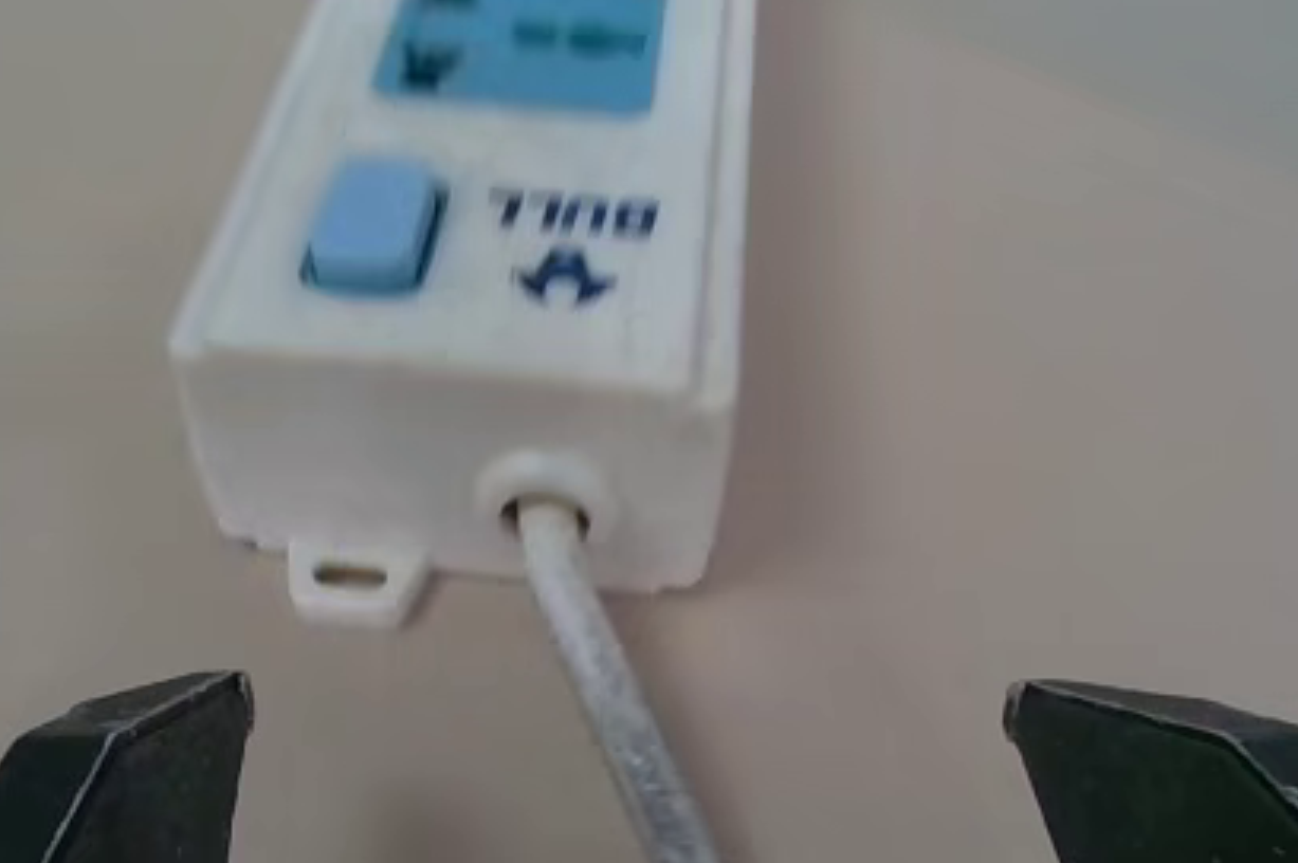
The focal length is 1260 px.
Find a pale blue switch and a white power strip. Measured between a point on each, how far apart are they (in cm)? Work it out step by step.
Pale blue switch: at (382, 204), depth: about 14.5 cm
White power strip: at (461, 309), depth: about 14.0 cm
Offset across the image: about 1.6 cm
Depth offset = 14.5 - 14.0 = 0.5 cm
Distance = sqrt(offset across the image^2 + depth offset^2) = sqrt(1.6^2 + 0.5^2) = 1.7 cm
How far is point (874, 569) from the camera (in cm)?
16.4
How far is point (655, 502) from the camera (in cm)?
14.7
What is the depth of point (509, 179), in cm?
15.4
